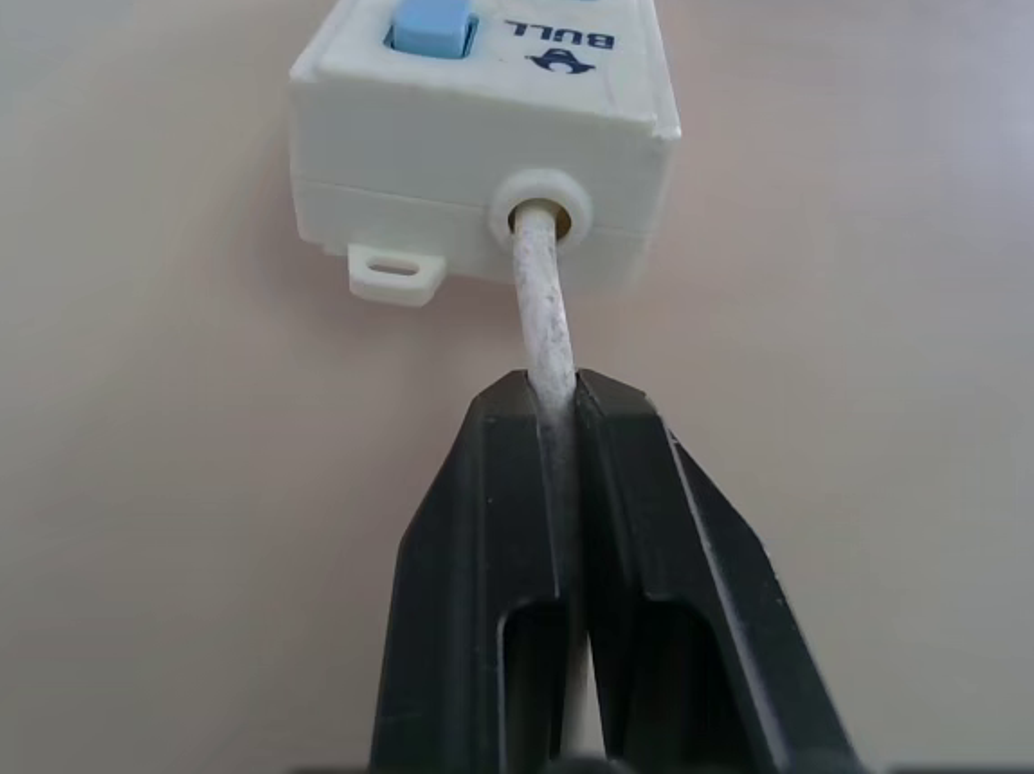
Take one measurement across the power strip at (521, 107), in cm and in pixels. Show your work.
Physical size ≈ 6.1 cm
Edges: (290, 107), (674, 107)
Apparent size = 674 - 290 = 384 px
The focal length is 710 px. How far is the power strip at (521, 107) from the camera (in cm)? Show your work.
Depth = focal length · physical size / apparent size = 710 · 6.1 / 384 = 11.3 cm
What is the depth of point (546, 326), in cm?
9.8
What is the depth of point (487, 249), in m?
0.123
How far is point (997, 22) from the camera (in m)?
0.240
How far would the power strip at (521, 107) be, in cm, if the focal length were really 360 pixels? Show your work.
Depth = focal length · physical size / apparent size = 360 · 6.1 / 384 = 5.7 cm
